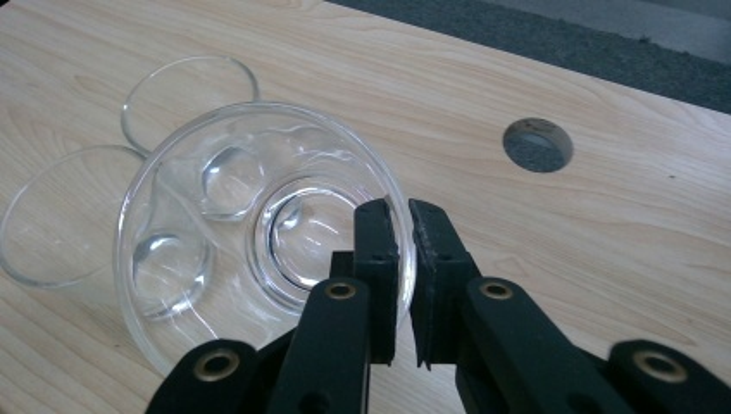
What's the depth to pixel [224, 33]?

~35.2 cm

please estimate depth for pixel [37, 263]

~16.8 cm

Given pixel [35, 249] and pixel [531, 23], return the one farther from the camera.

Pixel [531, 23]

From where this photo was taken, how far away is pixel [728, 271]?

~22.2 cm

What's the z-distance of pixel [492, 42] from the camera?

~117.2 cm

